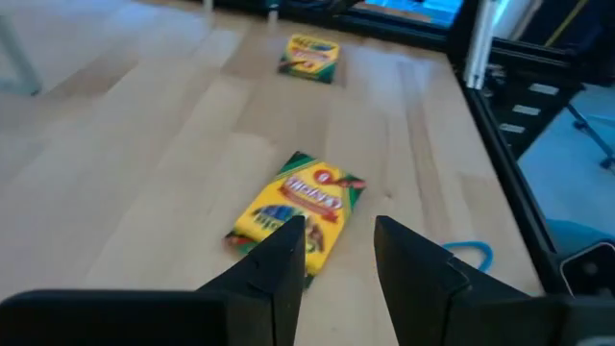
I wonder if the point at (x=64, y=14) is further away from the camera than the point at (x=566, y=190).
No.
Depth reading at the yellow-green crayon box at pixel (x=300, y=204)?
It's 0.249 metres away.
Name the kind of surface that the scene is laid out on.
A light wooden tabletop.
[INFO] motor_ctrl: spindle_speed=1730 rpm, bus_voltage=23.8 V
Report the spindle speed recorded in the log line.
1730 rpm
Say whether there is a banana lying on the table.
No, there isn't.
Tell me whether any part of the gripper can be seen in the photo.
Yes, its dark fingers.
Camera distance of the point at (x=557, y=35)?
I'd say 2.554 metres.
How far from the camera would you say the point at (x=465, y=46) is?
It's 0.497 metres away.
